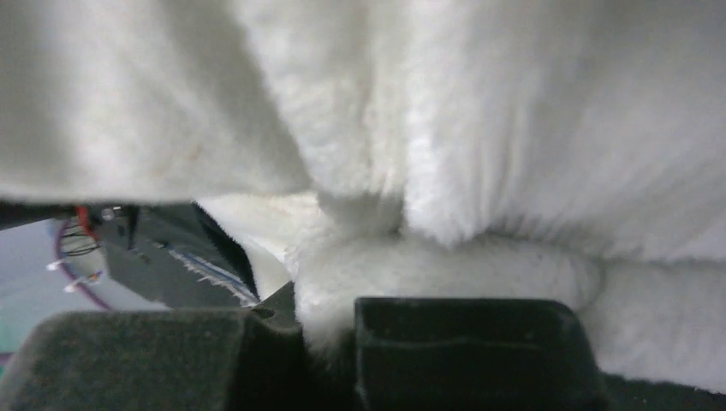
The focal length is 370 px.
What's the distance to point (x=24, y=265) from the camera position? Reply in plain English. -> About 0.426 m from the camera.
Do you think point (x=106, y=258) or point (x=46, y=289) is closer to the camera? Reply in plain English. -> Closer: point (x=106, y=258)
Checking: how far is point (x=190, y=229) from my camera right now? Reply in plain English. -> Somewhere near 0.264 m.
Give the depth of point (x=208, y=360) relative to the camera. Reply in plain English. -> 0.031 m.
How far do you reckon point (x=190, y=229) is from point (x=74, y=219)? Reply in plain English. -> I get 0.155 m.
